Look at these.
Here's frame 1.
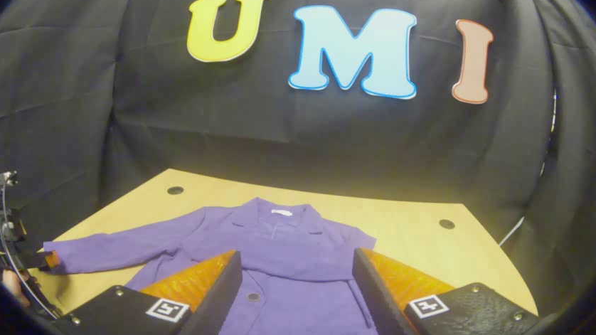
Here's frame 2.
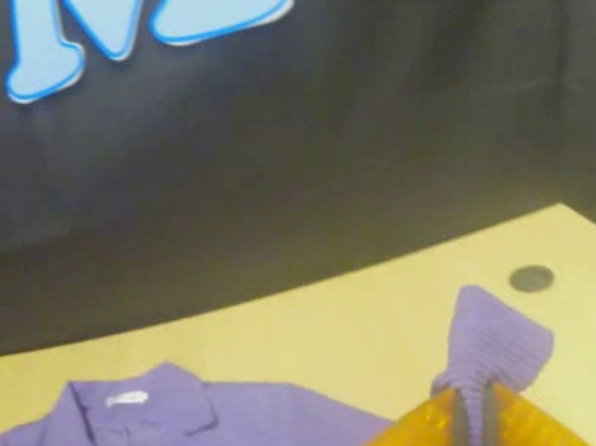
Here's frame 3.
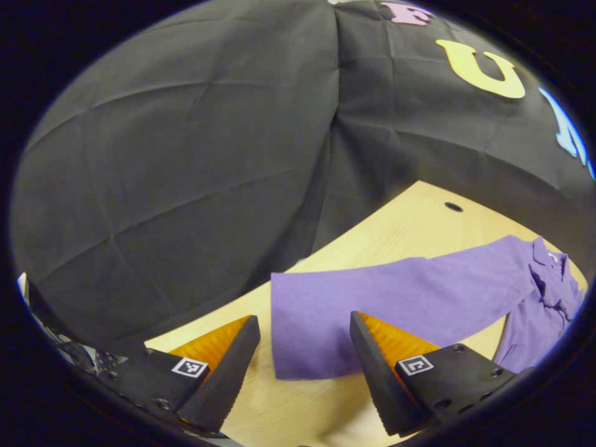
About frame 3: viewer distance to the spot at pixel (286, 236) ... 89.1 cm
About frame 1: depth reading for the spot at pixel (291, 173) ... 70.4 cm
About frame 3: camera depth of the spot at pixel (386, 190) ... 79.3 cm
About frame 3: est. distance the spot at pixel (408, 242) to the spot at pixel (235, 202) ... 54.3 cm
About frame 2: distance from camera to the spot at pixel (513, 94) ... 51.0 cm
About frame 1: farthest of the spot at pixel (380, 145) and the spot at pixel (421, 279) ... the spot at pixel (380, 145)
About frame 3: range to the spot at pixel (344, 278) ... 23.0 cm
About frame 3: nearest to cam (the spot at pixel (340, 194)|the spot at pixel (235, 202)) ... the spot at pixel (235, 202)
